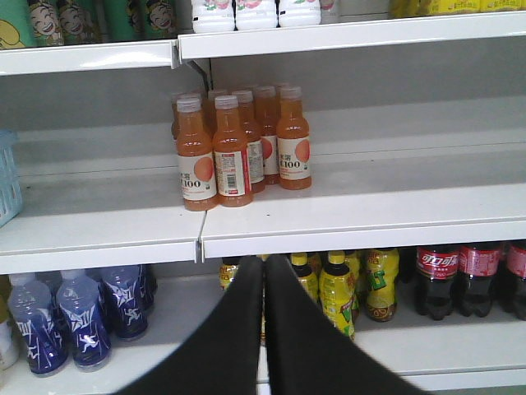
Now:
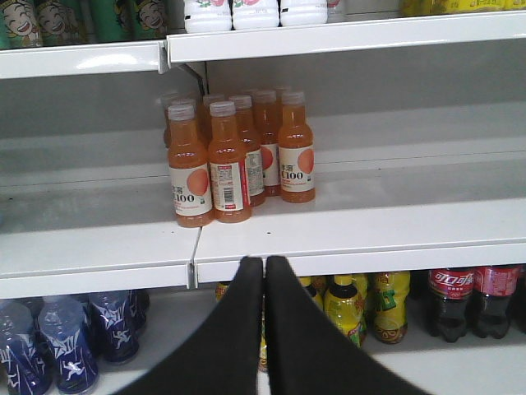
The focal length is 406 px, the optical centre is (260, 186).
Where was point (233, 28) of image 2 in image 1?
[235, 28]
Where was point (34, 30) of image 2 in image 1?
[56, 31]
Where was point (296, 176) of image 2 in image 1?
[293, 165]
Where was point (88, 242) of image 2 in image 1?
[104, 223]
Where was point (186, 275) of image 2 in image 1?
[193, 251]
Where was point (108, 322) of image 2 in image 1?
[120, 300]
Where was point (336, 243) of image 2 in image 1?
[329, 223]
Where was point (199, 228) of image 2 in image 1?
[204, 211]
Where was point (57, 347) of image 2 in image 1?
[74, 321]
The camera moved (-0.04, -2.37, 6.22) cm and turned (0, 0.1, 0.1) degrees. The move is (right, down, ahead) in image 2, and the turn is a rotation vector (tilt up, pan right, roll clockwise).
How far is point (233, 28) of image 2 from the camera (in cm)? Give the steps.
Match in image 1: (235, 28)
Lens distortion: small
Without the rotation = (235, 28) rotated by (0, -0.1, -0.1) degrees = (234, 28)
Shift in x = 234 - 233 = 1 px, too small to triangulate
Depth by eye ~ 56.6 cm
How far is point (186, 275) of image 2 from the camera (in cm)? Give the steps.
Match in image 1: (193, 251)
Lens distortion: small
Without the rotation = (193, 251) rotated by (0, -0.1, -0.1) degrees = (192, 251)
Shift in y = 251 - 275 = -24 px
Pixels from centre = 251 - 186 = 65 px
Depth = (focal length * move down - pixels from centre * move ahead) / shift = (406 * (-2.37) - 65 * 6.22) / (-24) = (-962.22 - 404.3) / (-24) = -1366.52 / (-24) = 56.9 cm
